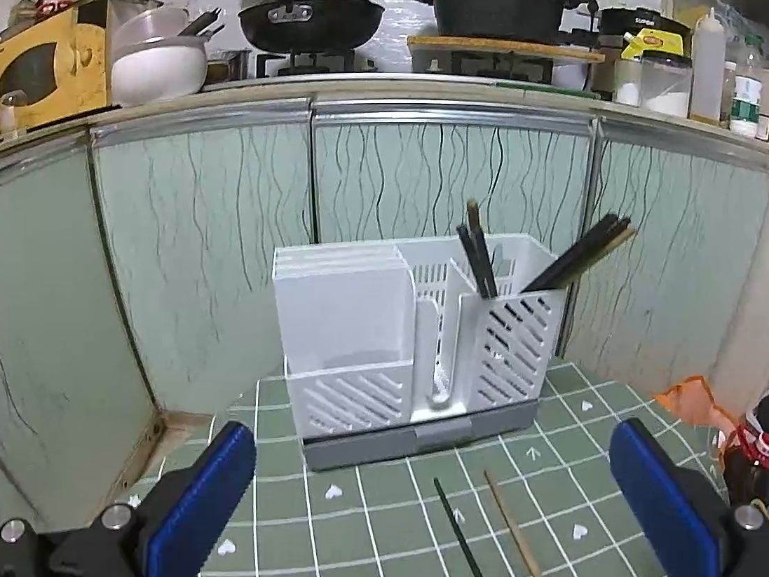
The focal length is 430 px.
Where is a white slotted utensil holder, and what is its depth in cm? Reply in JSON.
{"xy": [389, 329], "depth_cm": 34.3}
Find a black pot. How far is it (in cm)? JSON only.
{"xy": [474, 6], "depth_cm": 71.3}
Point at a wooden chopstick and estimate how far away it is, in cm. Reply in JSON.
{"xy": [514, 528], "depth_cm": 32.2}
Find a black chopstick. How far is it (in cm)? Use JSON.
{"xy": [591, 247], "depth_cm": 31.7}
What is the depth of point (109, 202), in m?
0.63
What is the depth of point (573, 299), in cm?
75.1
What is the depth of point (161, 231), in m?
0.67
